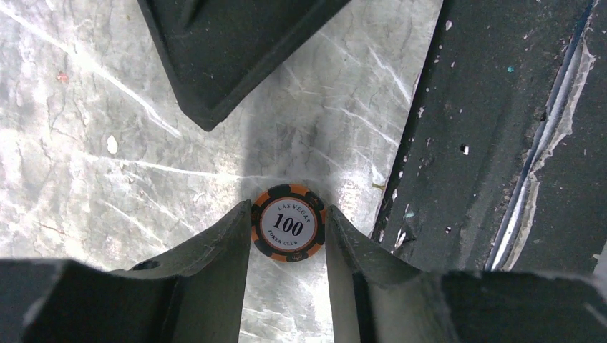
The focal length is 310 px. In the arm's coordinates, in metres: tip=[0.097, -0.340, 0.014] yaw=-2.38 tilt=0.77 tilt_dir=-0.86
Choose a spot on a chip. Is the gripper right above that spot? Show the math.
Chip: at (287, 211)
Spot straight below the gripper: (290, 209)
Error right in the picture: about -0.001 m
Error up in the picture: about -0.001 m
Picture right, in the arm's axes = (cos(yaw), sin(yaw)) = (cos(-2.38), sin(-2.38)) = (-0.724, -0.690)
Picture up, in the arm's axes = (-sin(yaw), cos(yaw)) = (0.690, -0.724)
Move = error right * picture right + error up * picture up = -0.001 * (-0.724, -0.690) + (-0.001) * (0.690, -0.724) = (0.000, 0.001) m
Goal = tip + move = (0.097, -0.340) + (0.000, 0.001) = (0.097, -0.339) m
Length of the move = sqrt(0.000^2 + 0.001^2) = 0.001 m
Lined up (within 0.02 m)? 0.001 < 0.02, so yes
